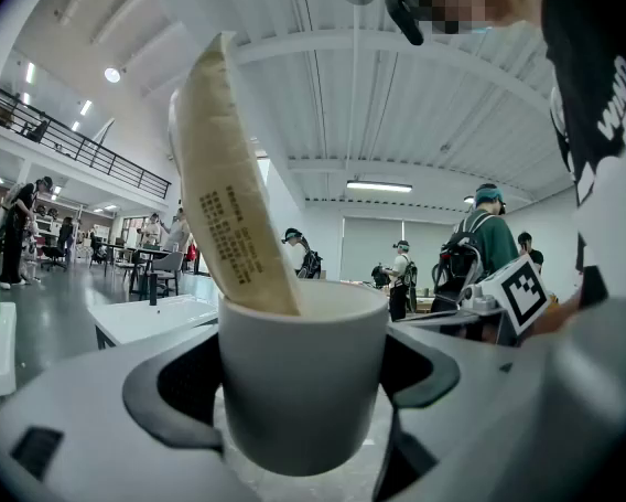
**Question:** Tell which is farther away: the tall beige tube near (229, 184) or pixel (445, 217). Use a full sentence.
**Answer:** Looking at the tall beige tube near (229, 184) and pixel (445, 217), the one further back is pixel (445, 217).

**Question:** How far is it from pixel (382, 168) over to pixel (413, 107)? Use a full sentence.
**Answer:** Measured in 3D, the distance from pixel (382, 168) to pixel (413, 107) is 1.15 meters.

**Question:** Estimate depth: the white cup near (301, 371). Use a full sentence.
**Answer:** The white cup near (301, 371) appears at a camera distance of 0.05 meters.

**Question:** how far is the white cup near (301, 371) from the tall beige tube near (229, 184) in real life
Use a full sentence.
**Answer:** The estimated distance from the white cup near (301, 371) to the tall beige tube near (229, 184) is 0.07 meters.

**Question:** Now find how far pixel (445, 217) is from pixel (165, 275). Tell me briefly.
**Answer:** The straight-line distance between pixel (165, 275) and pixel (445, 217) is 6.72 meters.

